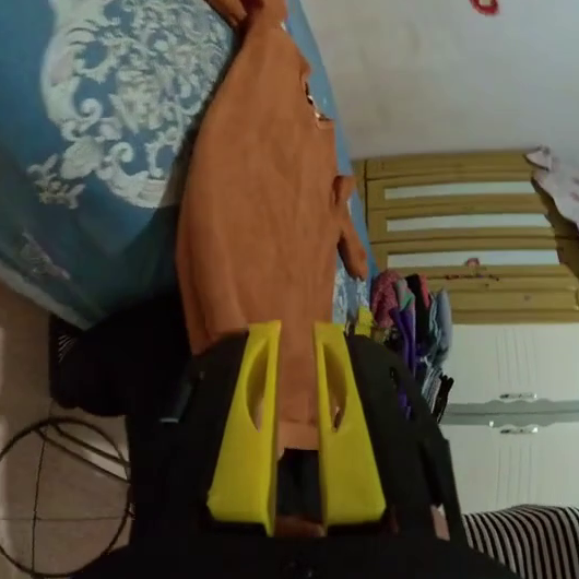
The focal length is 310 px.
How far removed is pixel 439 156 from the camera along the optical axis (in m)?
3.806

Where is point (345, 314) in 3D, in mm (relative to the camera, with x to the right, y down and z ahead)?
(250, 107, 1360)

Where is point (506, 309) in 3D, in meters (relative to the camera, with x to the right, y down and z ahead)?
(2.075, 0.129, 2.530)

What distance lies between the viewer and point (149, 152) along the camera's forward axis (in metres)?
0.433

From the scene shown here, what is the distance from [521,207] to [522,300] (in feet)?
4.391

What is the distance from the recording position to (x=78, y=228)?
414 mm

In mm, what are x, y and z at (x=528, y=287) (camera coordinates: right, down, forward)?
(2393, -100, 2568)

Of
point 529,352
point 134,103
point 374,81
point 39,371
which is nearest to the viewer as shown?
point 134,103

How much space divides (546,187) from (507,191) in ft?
1.805

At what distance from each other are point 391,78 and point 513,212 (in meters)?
2.097

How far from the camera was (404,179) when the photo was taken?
380.0 cm

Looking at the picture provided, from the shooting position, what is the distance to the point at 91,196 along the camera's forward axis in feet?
1.236

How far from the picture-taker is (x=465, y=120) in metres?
3.313

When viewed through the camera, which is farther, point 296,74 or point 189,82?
point 296,74

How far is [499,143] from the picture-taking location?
3.462m

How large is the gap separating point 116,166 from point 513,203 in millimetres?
4110

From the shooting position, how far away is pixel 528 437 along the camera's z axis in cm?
187.2

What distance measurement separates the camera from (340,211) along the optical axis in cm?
135.9

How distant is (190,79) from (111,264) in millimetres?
392

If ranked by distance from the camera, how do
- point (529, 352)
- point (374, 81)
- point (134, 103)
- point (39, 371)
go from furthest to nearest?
point (374, 81) > point (529, 352) > point (39, 371) > point (134, 103)

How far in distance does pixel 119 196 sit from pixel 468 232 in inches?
140.43

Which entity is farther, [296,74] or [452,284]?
[452,284]

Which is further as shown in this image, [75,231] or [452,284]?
[452,284]
